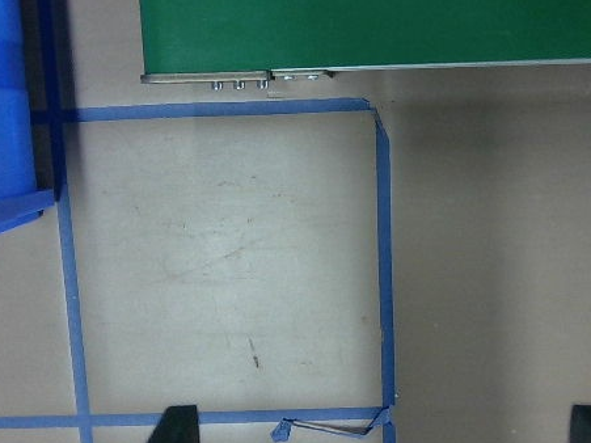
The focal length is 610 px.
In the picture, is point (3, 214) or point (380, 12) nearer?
point (380, 12)

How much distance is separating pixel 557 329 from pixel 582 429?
350 millimetres

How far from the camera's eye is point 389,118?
1.434ft

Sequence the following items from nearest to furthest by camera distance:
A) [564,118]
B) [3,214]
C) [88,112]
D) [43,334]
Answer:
1. [3,214]
2. [564,118]
3. [88,112]
4. [43,334]

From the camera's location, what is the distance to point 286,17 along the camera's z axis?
362 millimetres

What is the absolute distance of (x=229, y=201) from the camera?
45.9cm

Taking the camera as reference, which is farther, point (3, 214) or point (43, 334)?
point (43, 334)

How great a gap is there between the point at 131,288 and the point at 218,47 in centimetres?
20.6

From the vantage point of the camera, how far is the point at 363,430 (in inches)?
19.00

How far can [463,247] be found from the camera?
1.477 ft

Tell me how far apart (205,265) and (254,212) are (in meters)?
0.056

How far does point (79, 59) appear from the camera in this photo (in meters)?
0.449

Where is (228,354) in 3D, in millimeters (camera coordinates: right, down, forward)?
(-51, 103, 481)

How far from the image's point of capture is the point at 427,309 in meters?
0.461

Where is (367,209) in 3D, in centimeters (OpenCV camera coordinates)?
(5.4, -0.9, 45.1)

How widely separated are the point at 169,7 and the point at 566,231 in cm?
31.8

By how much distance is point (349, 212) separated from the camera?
0.453 metres

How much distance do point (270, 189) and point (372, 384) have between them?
17.2cm

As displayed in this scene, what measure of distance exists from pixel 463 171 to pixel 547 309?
0.413 feet

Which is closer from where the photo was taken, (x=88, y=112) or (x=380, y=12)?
(x=380, y=12)

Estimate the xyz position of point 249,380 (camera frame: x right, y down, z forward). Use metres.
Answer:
(-0.035, 0.124, 0.484)

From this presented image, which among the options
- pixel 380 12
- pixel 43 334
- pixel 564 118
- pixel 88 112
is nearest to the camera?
pixel 380 12

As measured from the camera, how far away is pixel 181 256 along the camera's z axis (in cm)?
47.0
